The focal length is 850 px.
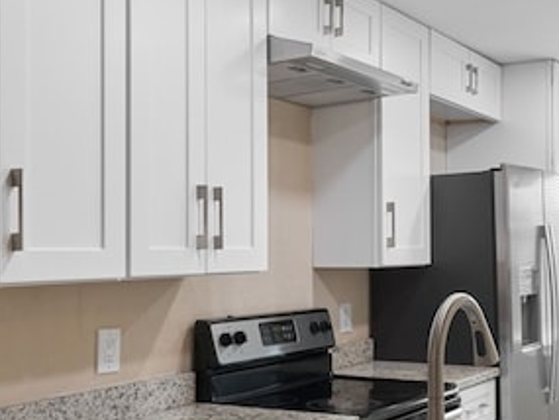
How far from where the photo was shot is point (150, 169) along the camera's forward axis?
2.30m

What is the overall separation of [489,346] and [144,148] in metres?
1.11

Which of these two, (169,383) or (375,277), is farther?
(375,277)

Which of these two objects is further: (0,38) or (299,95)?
(299,95)

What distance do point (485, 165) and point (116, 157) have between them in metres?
2.66

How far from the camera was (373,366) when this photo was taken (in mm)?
3663

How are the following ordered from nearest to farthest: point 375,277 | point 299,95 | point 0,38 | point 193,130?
point 0,38, point 193,130, point 299,95, point 375,277

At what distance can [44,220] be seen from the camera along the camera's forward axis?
2.01m

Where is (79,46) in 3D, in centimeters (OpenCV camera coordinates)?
(-47, -39, 213)

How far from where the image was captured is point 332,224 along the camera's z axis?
11.3 ft

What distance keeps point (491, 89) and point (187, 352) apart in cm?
229

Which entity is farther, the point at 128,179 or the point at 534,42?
the point at 534,42

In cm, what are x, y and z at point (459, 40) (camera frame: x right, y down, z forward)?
(85, -80, 394)

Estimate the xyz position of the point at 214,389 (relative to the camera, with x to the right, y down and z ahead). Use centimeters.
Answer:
(-21, 58, 281)

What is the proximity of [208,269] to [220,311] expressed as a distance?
54 centimetres

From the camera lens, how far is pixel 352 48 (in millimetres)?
3204

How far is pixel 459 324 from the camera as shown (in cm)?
354

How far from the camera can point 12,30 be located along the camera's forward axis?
1.96 m

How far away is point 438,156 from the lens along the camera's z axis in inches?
176

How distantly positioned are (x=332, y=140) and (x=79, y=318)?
139 cm

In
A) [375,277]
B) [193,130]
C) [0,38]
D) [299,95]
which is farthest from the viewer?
[375,277]

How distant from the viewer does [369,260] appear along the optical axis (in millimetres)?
3364

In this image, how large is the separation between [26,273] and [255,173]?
0.90 meters
